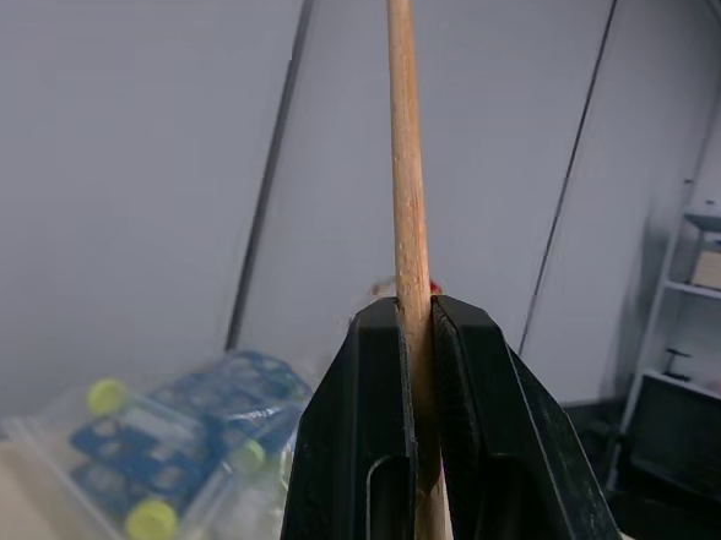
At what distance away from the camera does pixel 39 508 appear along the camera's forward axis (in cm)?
39.9

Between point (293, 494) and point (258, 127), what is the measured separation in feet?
2.946

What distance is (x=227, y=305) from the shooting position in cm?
92.6

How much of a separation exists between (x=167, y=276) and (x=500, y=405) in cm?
84.3

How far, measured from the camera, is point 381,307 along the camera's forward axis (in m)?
0.086

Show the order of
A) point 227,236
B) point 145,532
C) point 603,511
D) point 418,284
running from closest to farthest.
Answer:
point 603,511 < point 418,284 < point 145,532 < point 227,236

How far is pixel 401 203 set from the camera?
0.318 feet

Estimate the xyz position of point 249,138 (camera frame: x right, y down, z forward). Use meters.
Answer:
(-0.201, -0.237, 0.883)

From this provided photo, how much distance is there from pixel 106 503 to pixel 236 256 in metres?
0.580

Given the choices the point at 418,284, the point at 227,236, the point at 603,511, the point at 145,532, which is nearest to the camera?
the point at 603,511

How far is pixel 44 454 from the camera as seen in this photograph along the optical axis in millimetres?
411

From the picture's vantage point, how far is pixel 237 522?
392mm

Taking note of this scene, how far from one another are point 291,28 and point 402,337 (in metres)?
0.943

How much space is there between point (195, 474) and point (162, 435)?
50mm

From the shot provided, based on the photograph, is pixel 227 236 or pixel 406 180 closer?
pixel 406 180

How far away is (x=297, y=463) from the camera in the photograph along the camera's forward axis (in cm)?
6.0

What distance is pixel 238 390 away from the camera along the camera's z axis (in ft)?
1.680

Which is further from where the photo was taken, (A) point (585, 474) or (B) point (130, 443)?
(B) point (130, 443)

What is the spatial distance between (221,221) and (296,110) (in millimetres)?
258

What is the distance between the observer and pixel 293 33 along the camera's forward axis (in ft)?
2.940

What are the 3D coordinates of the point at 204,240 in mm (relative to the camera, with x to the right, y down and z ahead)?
(-277, -52, 864)

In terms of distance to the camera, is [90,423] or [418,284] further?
[90,423]

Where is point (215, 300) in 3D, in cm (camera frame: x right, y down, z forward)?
(-27.0, 5.7, 90.6)
